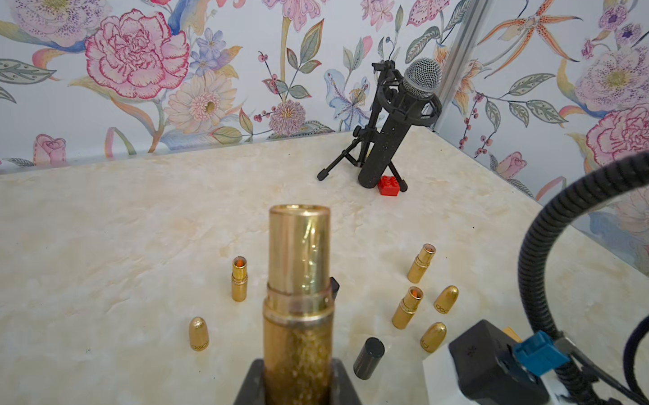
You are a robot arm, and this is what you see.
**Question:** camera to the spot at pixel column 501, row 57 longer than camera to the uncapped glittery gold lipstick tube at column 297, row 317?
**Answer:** Yep

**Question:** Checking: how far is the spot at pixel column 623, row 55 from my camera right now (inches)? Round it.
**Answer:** 24

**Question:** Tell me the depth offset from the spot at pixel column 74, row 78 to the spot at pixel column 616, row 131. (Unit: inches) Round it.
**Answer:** 7

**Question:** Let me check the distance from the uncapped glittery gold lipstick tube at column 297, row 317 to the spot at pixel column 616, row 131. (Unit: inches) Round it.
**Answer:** 31

